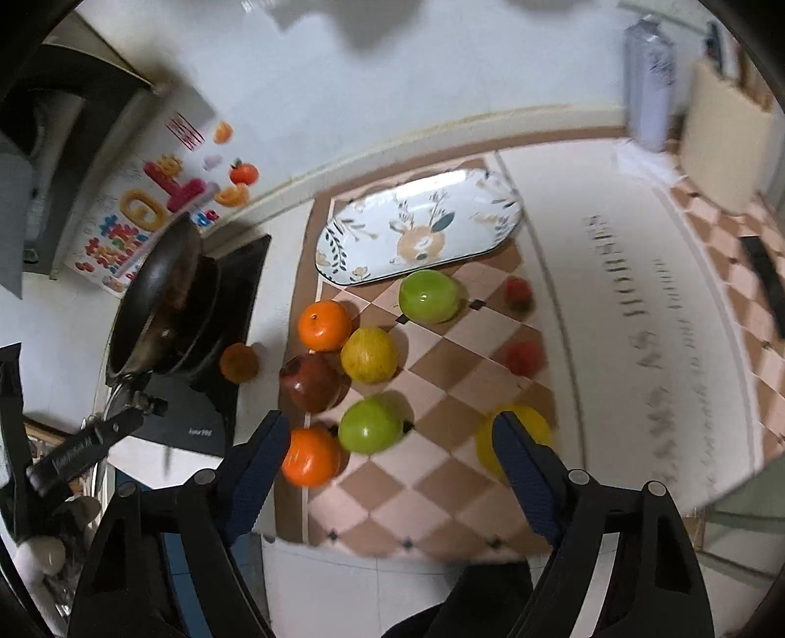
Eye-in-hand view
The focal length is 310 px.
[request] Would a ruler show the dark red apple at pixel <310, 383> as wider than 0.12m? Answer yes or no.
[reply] No
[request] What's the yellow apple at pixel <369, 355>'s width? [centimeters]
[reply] 6.1cm
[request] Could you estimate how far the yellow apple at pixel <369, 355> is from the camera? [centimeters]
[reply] 29.5cm
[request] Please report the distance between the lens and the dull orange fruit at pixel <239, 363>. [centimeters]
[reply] 38.0cm
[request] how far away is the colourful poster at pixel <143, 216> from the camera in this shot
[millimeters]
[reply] 508mm
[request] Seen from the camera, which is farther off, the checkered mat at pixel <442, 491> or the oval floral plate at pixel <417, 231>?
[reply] The oval floral plate
